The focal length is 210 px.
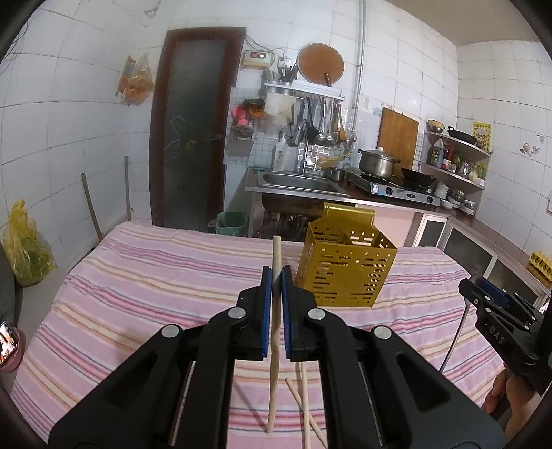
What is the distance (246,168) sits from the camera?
156.6 cm

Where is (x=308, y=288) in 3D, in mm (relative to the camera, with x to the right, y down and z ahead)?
(55, 114, 342)

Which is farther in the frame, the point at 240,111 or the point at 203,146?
the point at 203,146

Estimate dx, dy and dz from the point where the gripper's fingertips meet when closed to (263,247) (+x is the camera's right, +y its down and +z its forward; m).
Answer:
(-0.030, 0.031, 0.377)

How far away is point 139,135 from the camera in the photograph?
1.372 m

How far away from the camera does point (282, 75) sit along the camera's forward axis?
1282 millimetres

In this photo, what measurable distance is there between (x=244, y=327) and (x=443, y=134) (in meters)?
2.279

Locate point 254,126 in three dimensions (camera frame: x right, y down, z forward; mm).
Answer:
(-155, -679, 1439)

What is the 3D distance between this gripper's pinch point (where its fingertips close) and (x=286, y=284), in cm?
2.7

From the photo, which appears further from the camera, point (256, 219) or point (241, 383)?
point (256, 219)

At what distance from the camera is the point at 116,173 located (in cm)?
131.5

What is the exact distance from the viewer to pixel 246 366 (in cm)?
22.7

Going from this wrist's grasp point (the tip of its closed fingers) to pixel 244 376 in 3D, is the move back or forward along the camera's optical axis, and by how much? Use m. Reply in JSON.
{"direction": "forward", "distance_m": 0.082}

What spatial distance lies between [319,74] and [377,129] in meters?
0.657

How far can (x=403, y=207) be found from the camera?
115.9 cm

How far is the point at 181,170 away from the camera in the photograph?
5.082 ft

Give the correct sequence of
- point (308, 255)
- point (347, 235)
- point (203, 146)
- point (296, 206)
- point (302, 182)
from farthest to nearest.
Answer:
point (203, 146) > point (302, 182) > point (296, 206) > point (347, 235) > point (308, 255)

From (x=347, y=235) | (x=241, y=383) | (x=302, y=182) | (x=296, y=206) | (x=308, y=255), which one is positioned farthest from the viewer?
(x=302, y=182)

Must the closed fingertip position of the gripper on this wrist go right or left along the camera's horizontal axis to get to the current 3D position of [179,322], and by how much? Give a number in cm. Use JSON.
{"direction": "left", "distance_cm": 14.4}

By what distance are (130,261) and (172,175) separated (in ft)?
4.544

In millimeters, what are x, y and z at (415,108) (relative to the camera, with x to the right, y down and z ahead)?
(1300, -1030, 1463)

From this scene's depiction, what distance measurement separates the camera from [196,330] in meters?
0.073

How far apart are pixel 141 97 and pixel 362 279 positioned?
1.819 metres

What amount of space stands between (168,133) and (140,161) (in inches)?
13.50

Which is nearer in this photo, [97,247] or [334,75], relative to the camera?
[97,247]

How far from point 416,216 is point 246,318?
5.155 ft

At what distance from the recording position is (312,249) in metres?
0.324
